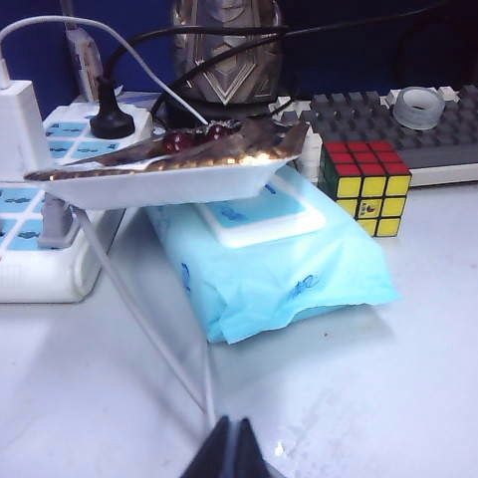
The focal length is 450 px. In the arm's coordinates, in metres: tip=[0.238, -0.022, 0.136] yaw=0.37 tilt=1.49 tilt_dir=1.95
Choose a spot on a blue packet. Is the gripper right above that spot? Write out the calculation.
Blue packet: at (275, 263)
Where the gripper would land: below the image
Error right in the image ≈ 0.005 m
Error up in the image ≈ 0.144 m
Image right, in the arm's axes = (cos(yaw), sin(yaw)) = (cos(0.37), sin(0.37)) = (0.932, 0.362)
Image up, in the arm's axes = (-sin(yaw), cos(yaw)) = (-0.362, 0.932)
Move = error right × image right + error up × image up = 0.005 × (0.932, 0.362) + 0.144 × (-0.362, 0.932) = (-0.047, 0.136) m
New position = tip + move = (0.238, -0.022) + (-0.047, 0.136) = (0.191, 0.114) m
Distance to move = √((-0.047)² + 0.136²) = 0.144 m
Lined up (within 0.02 m)? 0.144 ≥ 0.02, so no
